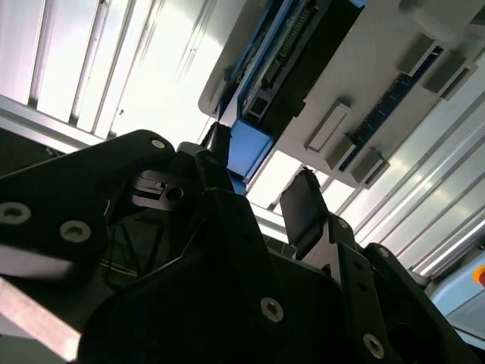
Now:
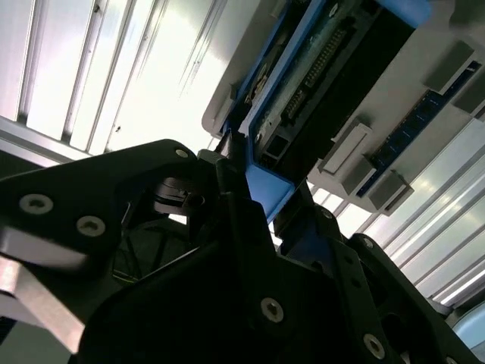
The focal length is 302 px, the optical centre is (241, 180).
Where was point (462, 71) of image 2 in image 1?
[428, 55]
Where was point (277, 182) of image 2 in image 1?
[260, 136]
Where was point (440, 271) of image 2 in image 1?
[418, 243]
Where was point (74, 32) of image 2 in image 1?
[82, 21]
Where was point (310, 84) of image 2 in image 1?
[283, 54]
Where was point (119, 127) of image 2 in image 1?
[122, 110]
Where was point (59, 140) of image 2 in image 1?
[67, 123]
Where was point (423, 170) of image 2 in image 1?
[400, 147]
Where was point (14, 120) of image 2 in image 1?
[25, 104]
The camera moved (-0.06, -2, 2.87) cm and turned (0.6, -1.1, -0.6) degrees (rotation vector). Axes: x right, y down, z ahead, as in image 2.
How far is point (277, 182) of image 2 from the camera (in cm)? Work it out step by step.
In image 1: (260, 136)
Lens distortion: small
With the camera's turn undone = (260, 136) rotated by (-0.6, 1.1, 0.6) degrees = (266, 139)
Disparity in y = 139 − 182 = -43 px
Pixels from centre = 139 − 180 = -41 px
Depth = (focal length × move down − pixels from centre × move ahead) ÷ disparity = (302 × (-2) − (-41) × 2.87) ÷ (-43) = (-604 − (-117.67)) ÷ (-43) = -486.33 ÷ (-43) = 11.3 cm
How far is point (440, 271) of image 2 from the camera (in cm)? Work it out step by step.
In image 1: (418, 243)
Lens distortion: small
With the camera's turn undone = (418, 243) rotated by (-0.6, 1.1, 0.6) degrees = (426, 249)
Disparity in y = 249 − 271 = -22 px
Pixels from centre = 249 − 180 = 69 px
Depth = (focal length × move down − pixels from centre × move ahead) ÷ disparity = (302 × (-2) − 69 × 2.87) ÷ (-22) = (-604 − 198.03) ÷ (-22) = -802.03 ÷ (-22) = 36.5 cm
